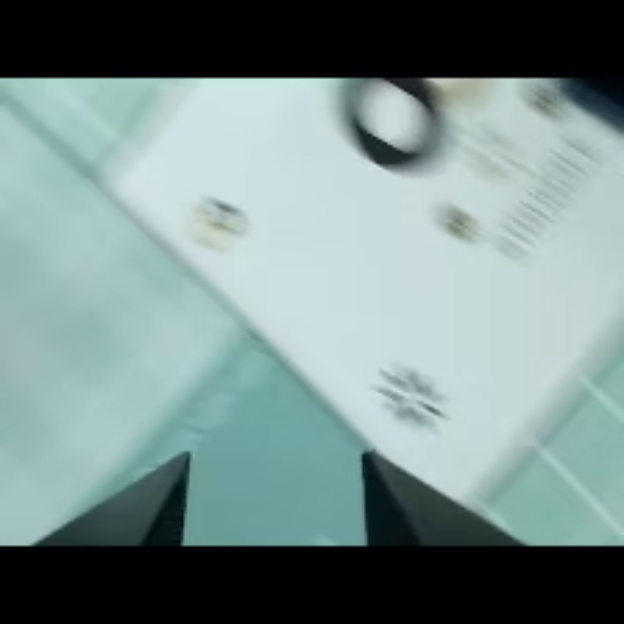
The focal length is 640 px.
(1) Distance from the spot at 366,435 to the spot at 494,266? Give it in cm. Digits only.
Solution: 13.5
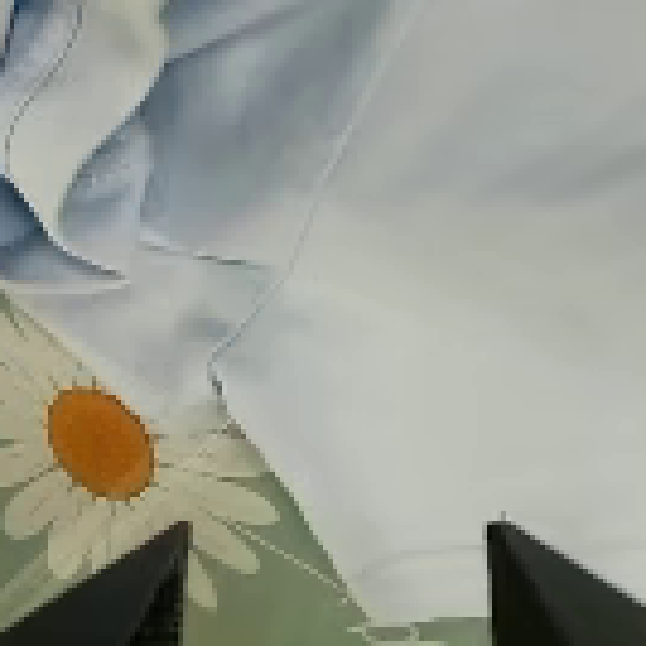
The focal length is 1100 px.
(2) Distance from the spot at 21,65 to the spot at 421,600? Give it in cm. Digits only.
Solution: 18.4
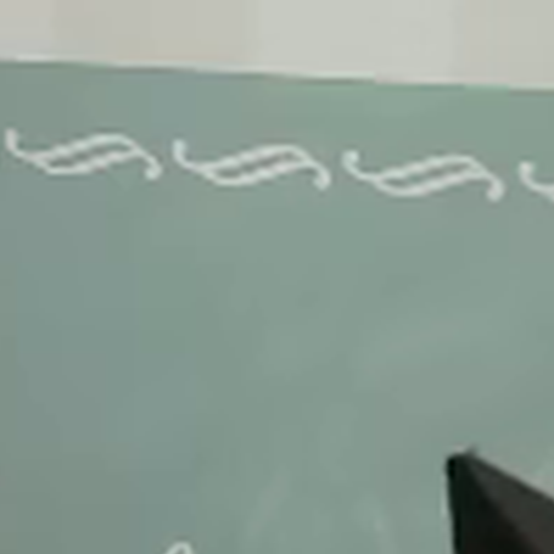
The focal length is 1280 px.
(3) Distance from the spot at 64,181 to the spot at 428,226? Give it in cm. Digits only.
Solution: 7.8
